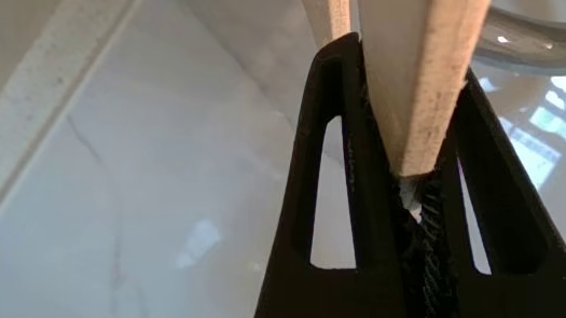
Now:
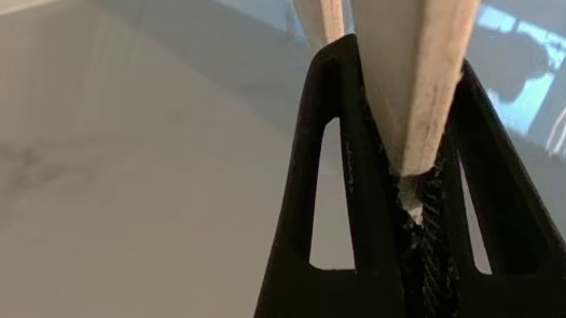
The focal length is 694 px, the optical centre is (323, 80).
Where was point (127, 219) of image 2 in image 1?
out of view
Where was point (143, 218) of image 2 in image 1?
out of view
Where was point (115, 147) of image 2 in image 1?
out of view
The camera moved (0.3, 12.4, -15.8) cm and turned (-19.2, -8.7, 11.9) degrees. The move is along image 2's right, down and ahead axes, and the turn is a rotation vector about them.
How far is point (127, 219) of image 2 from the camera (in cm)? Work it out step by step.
In image 1: out of view, so can't triangulate
Depth by eye: about 36.2 cm
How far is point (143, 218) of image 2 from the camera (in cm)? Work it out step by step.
In image 1: out of view, so can't triangulate
Depth by eye: about 36.6 cm
